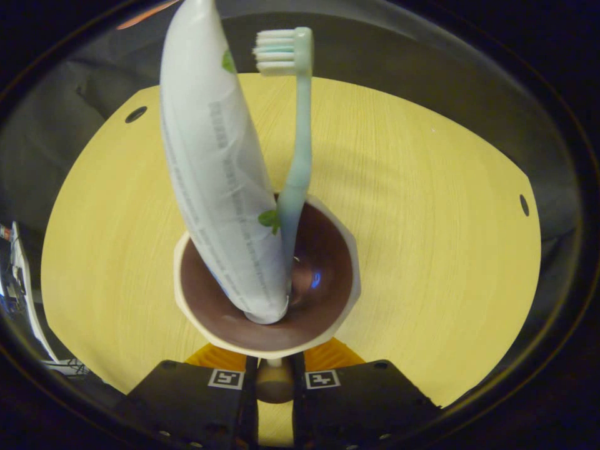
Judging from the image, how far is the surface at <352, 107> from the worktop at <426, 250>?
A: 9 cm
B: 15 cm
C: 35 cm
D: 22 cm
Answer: D: 22 cm
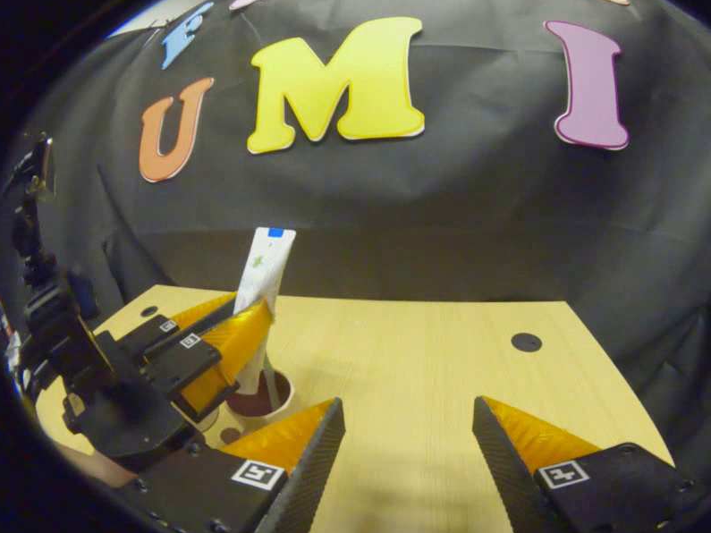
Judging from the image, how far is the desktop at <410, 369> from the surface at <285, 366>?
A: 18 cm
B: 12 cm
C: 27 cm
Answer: A: 18 cm
